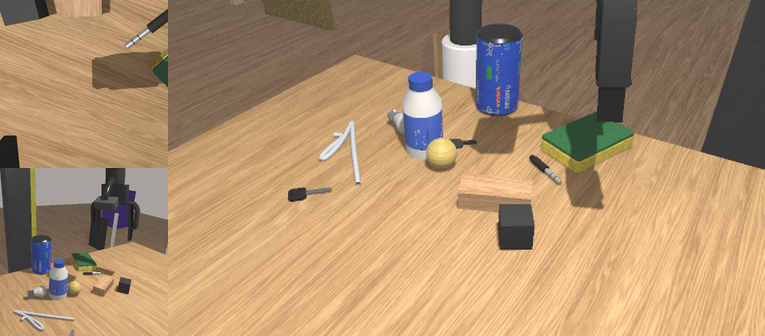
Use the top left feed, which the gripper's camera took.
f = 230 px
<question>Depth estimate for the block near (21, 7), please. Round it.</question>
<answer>21 centimetres</answer>
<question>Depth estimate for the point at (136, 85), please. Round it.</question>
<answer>26 centimetres</answer>
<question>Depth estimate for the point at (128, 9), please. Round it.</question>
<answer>23 centimetres</answer>
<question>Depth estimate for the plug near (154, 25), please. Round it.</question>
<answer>22 centimetres</answer>
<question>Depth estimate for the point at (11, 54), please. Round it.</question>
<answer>26 centimetres</answer>
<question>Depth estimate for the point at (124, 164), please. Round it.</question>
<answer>30 centimetres</answer>
